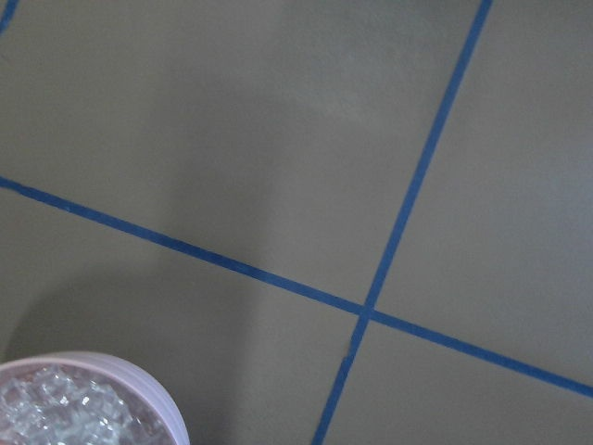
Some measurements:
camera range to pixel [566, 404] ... 397 millimeters.
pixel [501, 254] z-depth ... 393 millimeters.
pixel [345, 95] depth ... 390 millimeters.
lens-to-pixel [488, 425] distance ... 397 millimeters.
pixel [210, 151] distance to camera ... 391 millimeters.
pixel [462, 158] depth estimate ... 391 millimeters.
